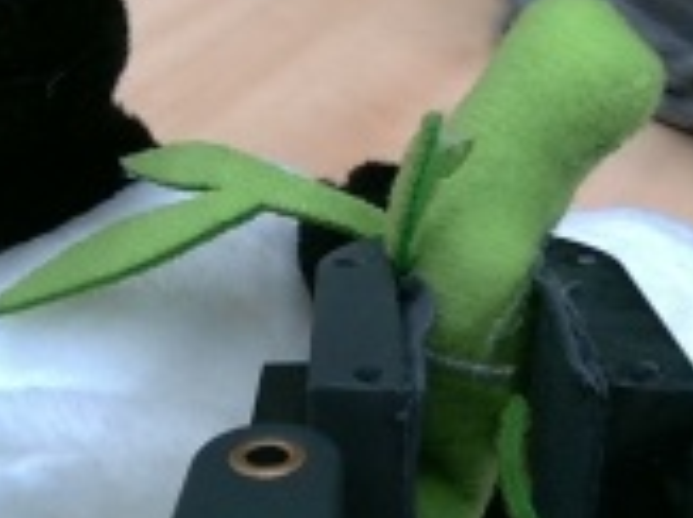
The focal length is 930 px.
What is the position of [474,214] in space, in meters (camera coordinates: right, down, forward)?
(0.014, -0.005, 0.104)

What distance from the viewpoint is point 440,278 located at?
0.104 m

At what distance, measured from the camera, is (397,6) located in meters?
0.408

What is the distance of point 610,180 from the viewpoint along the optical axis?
35.1 cm

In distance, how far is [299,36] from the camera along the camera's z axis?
0.389 meters

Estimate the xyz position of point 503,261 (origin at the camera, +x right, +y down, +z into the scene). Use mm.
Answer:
(17, 0, 102)

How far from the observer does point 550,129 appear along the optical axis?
104 millimetres

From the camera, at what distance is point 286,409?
9.1 centimetres

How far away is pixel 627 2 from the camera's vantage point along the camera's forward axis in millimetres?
363

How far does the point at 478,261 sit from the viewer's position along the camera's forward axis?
0.336 feet

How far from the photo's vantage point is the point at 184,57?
37.4 cm

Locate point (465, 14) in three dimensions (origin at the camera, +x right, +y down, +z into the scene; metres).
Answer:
(0.052, -0.107, 0.409)
